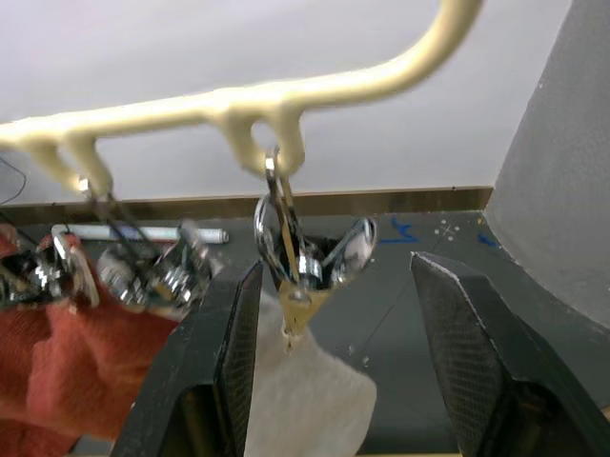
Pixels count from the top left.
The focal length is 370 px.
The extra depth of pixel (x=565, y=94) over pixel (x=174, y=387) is 670 mm.
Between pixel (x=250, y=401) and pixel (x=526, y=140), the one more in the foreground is pixel (x=250, y=401).
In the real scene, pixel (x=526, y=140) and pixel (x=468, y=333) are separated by 922 mm, point to point.
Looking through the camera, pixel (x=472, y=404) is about 71 mm away.
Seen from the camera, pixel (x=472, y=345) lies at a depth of 72 mm.
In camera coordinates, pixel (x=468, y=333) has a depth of 74 mm.
